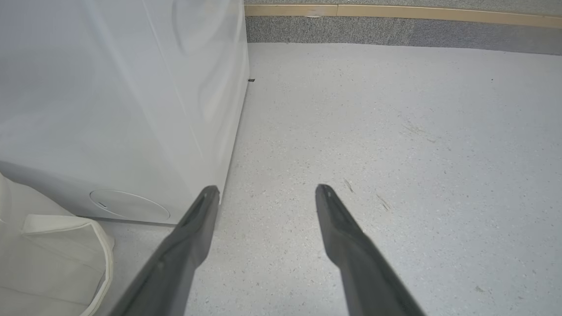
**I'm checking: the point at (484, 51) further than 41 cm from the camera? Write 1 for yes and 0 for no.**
1

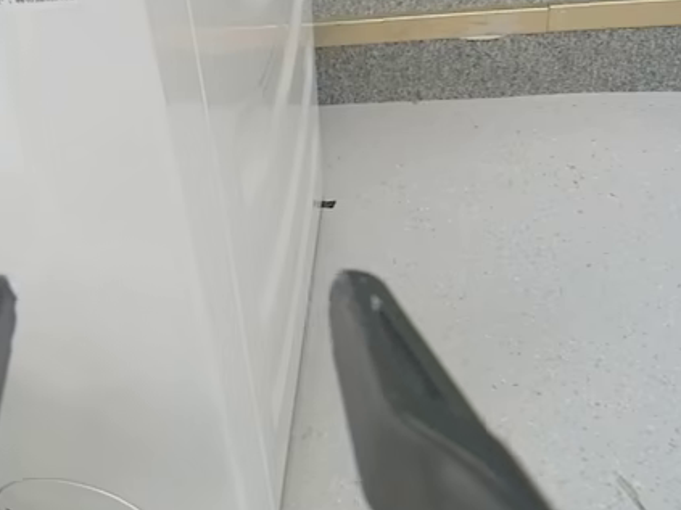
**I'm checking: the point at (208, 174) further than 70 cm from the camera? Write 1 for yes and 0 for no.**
0

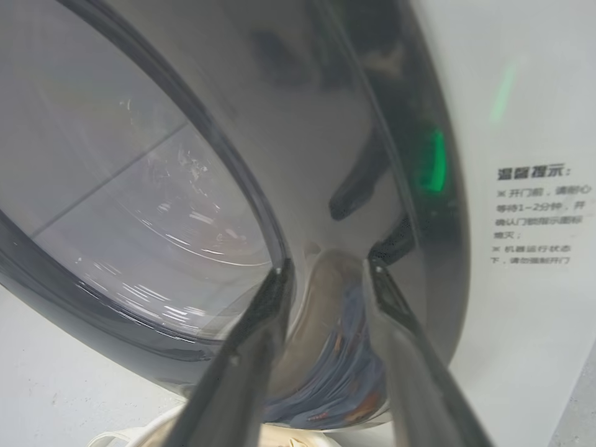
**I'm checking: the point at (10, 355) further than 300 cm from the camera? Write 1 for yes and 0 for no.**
0

